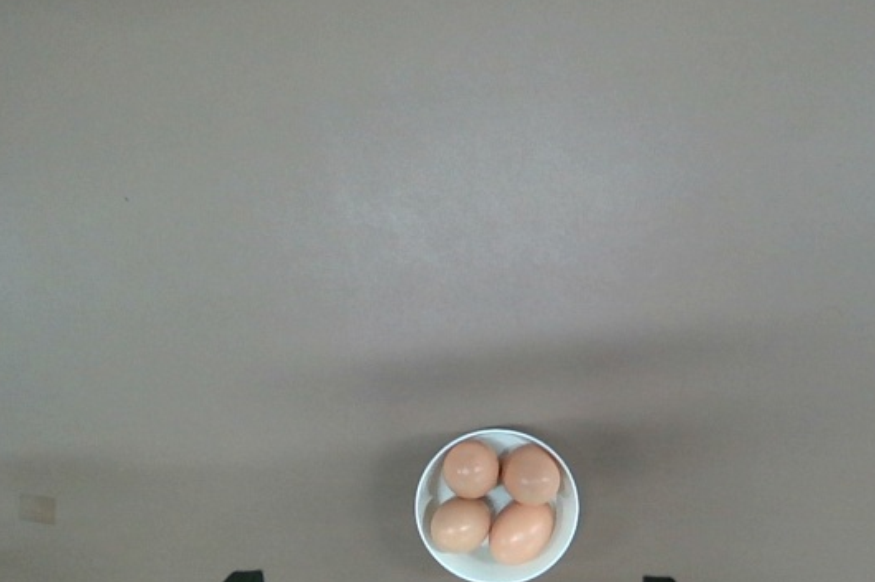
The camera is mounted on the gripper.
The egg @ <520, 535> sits 46.7 cm from the camera.
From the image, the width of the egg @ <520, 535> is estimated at 4.4 cm.
